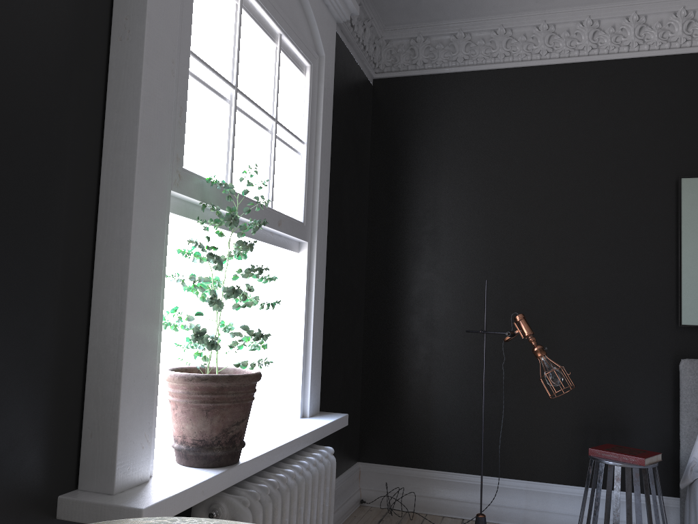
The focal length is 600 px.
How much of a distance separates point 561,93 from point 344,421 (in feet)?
9.98

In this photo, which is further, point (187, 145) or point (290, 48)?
point (290, 48)

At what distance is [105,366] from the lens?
188 centimetres

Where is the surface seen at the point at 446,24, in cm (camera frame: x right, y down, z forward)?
(79, -202, 489)

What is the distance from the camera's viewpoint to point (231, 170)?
2.60 metres

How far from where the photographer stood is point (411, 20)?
4.90 meters

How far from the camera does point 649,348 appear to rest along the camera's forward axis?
14.3ft

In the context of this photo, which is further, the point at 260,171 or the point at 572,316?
the point at 572,316

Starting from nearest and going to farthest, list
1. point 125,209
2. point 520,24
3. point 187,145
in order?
1. point 125,209
2. point 187,145
3. point 520,24

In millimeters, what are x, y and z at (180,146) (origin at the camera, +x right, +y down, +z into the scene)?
(-610, -463, 2194)

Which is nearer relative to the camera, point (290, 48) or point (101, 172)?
point (101, 172)

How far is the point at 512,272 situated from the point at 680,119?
163 centimetres

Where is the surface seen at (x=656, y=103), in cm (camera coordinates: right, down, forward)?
(228, -126, 448)

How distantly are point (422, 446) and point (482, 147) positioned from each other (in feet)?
7.94

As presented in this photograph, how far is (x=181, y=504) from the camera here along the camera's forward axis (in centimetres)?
190

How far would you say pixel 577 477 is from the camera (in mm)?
4423

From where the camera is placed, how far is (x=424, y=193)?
4934mm

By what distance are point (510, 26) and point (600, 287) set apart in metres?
2.15

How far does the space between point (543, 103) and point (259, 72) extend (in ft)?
8.91

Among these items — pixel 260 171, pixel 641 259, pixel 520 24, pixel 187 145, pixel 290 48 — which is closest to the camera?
pixel 187 145

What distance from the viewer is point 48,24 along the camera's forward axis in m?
1.73

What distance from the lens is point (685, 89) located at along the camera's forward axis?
443 cm

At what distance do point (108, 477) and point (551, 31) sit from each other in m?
4.44
